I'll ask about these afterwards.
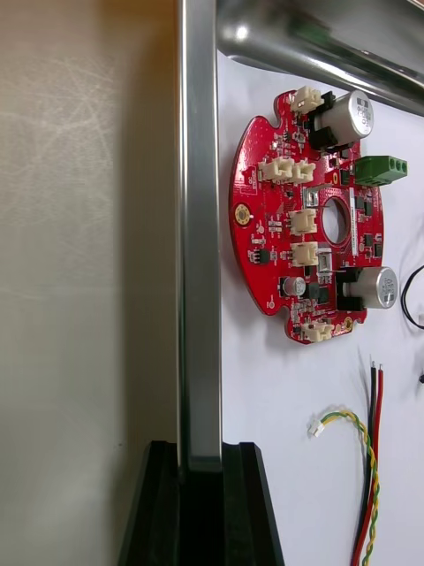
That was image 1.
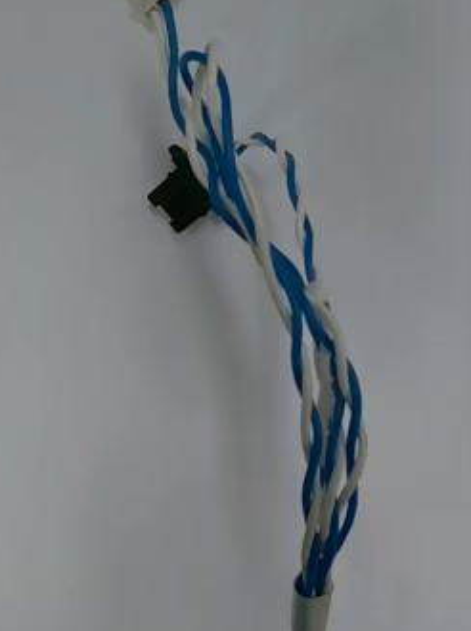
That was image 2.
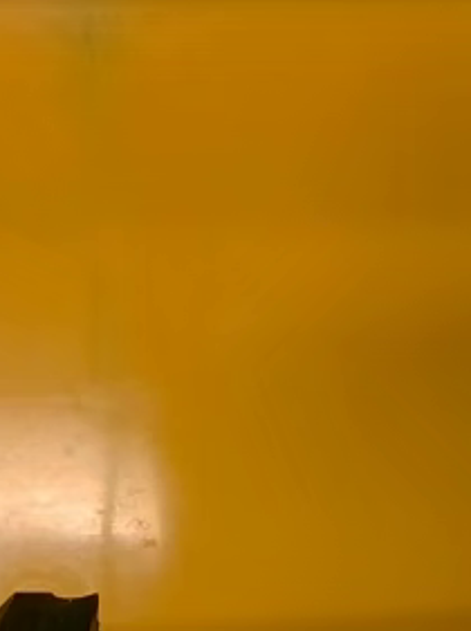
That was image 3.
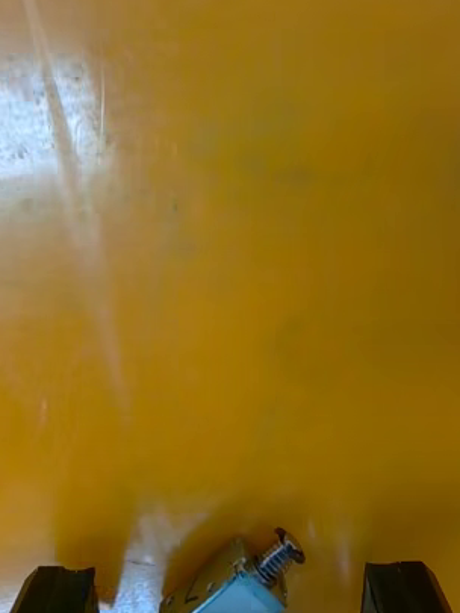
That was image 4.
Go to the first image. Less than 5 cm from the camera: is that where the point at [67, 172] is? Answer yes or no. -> No.
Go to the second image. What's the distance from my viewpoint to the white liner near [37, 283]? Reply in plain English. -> Seen from the camera, the white liner near [37, 283] lies at a depth of 14.2 cm.
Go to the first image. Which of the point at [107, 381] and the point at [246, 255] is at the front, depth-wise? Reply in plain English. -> In the depth comparison of the point at [107, 381] and the point at [246, 255], the closer one is the point at [107, 381].
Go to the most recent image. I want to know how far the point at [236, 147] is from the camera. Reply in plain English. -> The camera is separated from the point at [236, 147] by 8.9 cm.
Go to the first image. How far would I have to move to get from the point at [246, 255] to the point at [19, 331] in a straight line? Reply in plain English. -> The direct distance between the point at [246, 255] and the point at [19, 331] works out to 8.6 cm.
